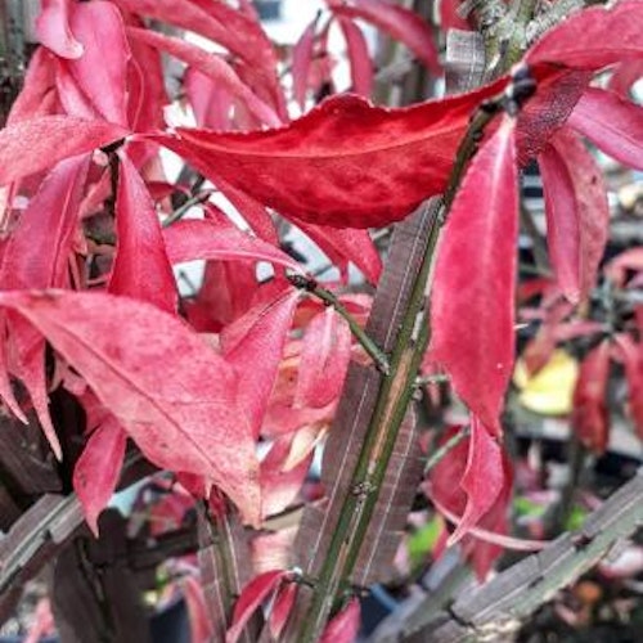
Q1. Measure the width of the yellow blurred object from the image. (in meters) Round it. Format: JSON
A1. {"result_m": 0.03}

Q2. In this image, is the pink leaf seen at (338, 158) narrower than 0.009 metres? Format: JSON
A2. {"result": false}

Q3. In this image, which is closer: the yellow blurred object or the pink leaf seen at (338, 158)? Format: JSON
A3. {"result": "pink leaf"}

